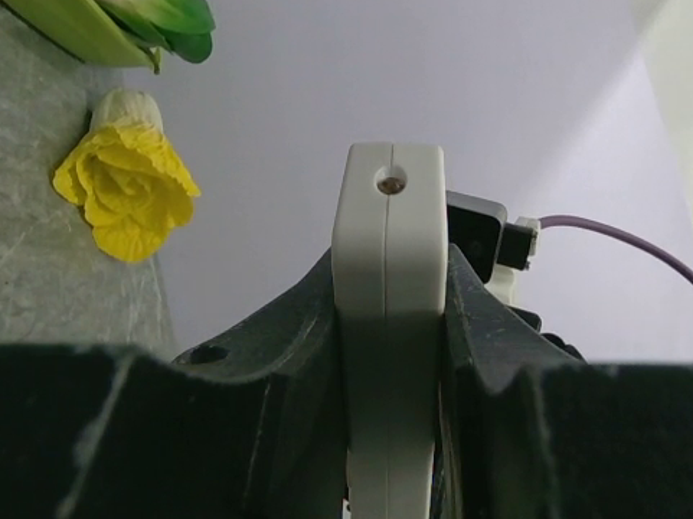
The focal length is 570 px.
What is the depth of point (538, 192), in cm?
94.9
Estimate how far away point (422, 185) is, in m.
0.10
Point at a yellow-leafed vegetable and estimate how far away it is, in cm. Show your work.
Location: (124, 173)
Edge pixels: (90, 126), (169, 231)
Span in the image = sqrt((169 - 90)**2 + (231 - 126)**2) = 131 px
Real span ~ 13.7 cm
Distance = focal length * real span / span in the image = 570 * 13.7 / 131 = 59.6 cm
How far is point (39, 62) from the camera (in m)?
0.56
